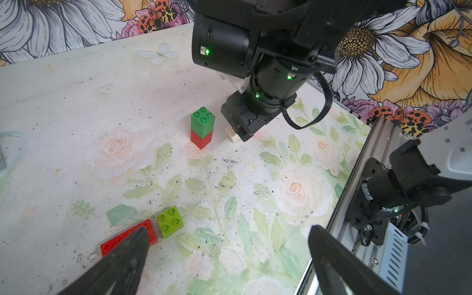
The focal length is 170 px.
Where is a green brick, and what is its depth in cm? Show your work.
Position in the image: (169, 219)
Endpoints: (165, 211), (174, 232)
Span in pixels = √((174 − 165)² + (232 − 211)²) = 23 px
True span ≈ 3.2 cm
Distance from the camera = focal length × true span / span in pixels = 170 × 3.2 / 23 = 23.7 cm
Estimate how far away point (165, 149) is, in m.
0.329
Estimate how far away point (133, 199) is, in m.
0.271
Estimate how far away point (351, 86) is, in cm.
56.1
